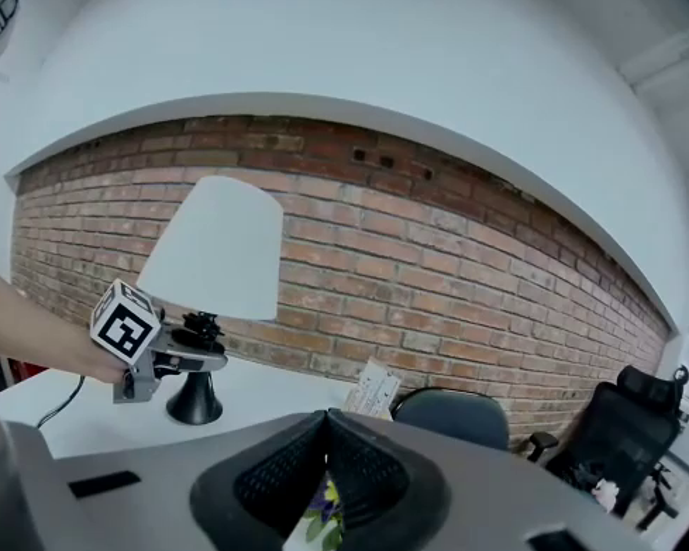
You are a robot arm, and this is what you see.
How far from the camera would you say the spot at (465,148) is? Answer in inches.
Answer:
18.6 in
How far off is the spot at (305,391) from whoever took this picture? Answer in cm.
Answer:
50.3 cm
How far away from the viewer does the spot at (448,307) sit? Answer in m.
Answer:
0.585 m
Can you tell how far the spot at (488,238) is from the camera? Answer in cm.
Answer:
58.4 cm
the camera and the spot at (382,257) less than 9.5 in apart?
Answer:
nope
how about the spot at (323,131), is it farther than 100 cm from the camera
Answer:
nope
